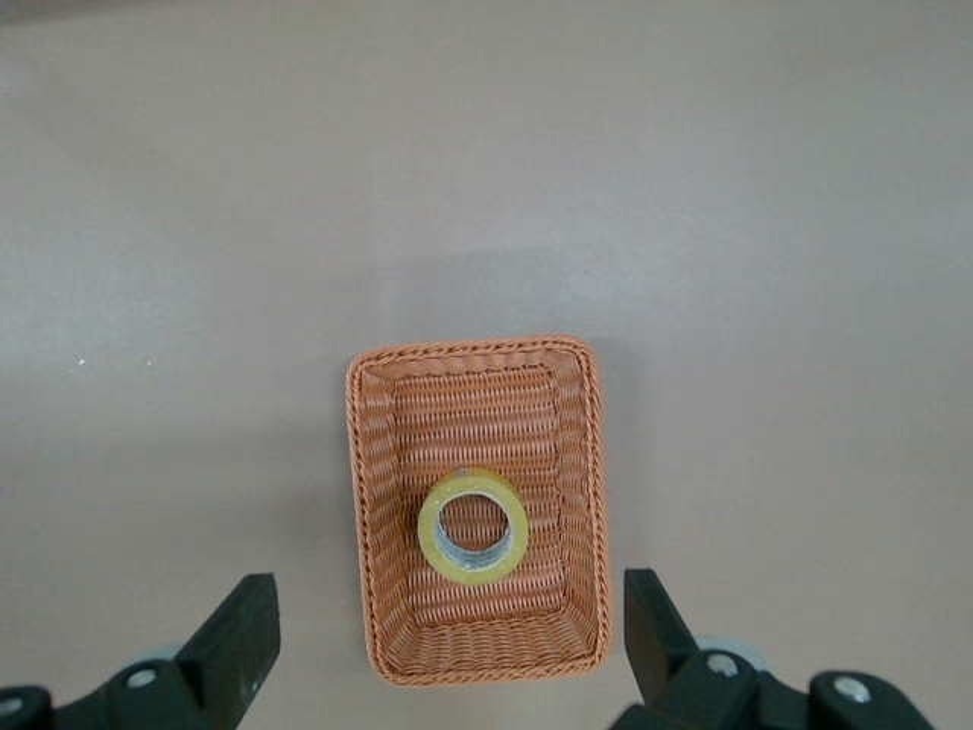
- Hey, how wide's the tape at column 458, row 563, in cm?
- That'd be about 11.0cm.
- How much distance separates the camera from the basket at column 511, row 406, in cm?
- About 62.8cm from the camera.
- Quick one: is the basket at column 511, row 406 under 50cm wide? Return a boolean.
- true
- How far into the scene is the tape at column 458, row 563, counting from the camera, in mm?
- The depth is 603mm.
